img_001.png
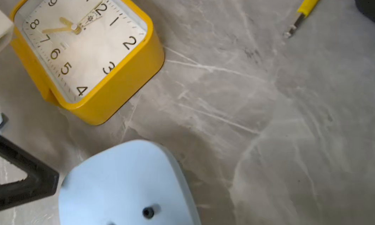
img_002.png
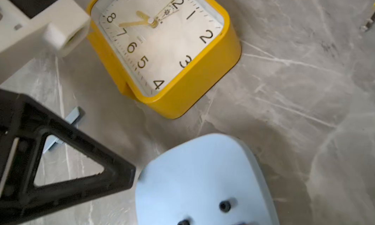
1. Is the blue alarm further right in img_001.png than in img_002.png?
No.
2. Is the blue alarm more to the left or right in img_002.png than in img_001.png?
Right.
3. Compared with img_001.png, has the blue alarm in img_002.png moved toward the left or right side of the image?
Right.
